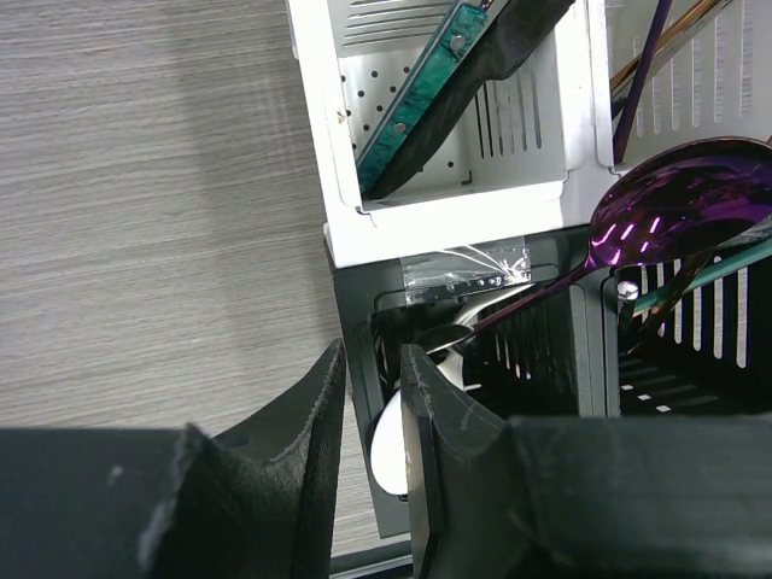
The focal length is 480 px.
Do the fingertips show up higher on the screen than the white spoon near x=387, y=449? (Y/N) Y.
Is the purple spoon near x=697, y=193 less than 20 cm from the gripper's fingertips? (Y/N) Y
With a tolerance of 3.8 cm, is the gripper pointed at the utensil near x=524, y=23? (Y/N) N
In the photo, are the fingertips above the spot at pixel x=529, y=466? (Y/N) Y.
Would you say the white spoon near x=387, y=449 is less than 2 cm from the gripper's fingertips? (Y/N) N
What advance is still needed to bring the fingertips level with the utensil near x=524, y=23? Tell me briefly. 9.0 cm ahead.
